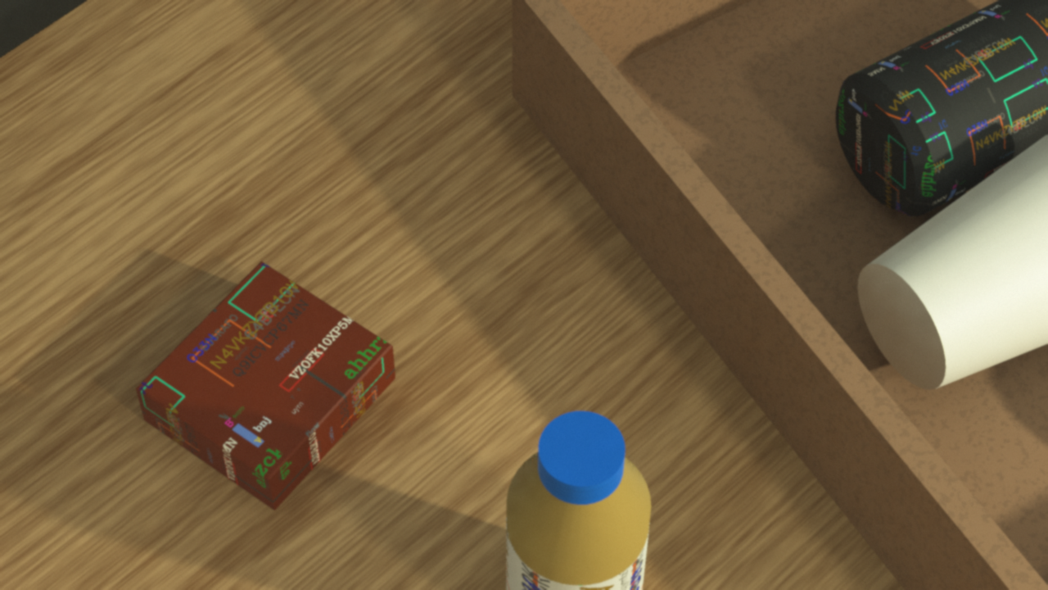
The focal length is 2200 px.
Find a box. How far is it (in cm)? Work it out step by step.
Location: (267, 384)
Endpoints: (198, 457), (334, 308)
Apparent span = sqrt((334 - 198)**2 + (457 - 308)**2) = 202 px
Real span ~ 8.3 cm
Depth = focal length * real span / apparent span = 2200 * 8.3 / 202 = 90.4 cm
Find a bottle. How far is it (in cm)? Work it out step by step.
Location: (577, 511)
Endpoints: (507, 500), (650, 500)
Apparent span = 650 - 507 = 143 px
Real span ~ 5.1 cm
Depth = focal length * real span / apparent span = 2200 * 5.1 / 143 = 78.5 cm
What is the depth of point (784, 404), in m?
0.896
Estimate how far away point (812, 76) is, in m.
1.017
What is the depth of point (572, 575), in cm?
78.2
